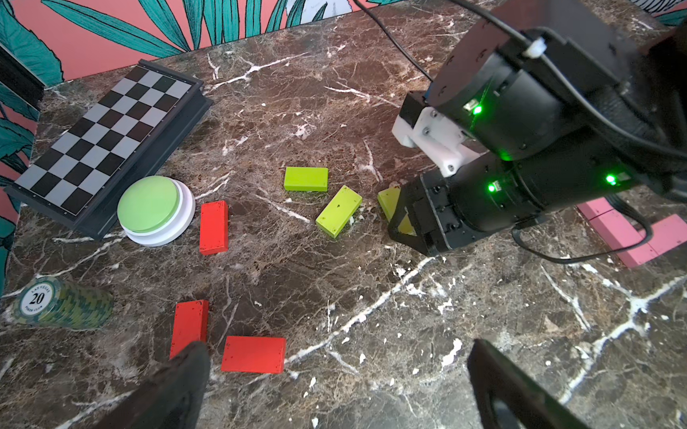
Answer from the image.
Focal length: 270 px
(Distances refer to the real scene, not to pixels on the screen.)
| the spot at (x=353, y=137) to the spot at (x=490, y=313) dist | 274 millimetres. |
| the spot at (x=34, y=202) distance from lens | 311 millimetres. |
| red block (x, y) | (x=214, y=227) |
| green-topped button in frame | True. |
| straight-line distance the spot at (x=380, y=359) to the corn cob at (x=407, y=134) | Corn cob not found. |
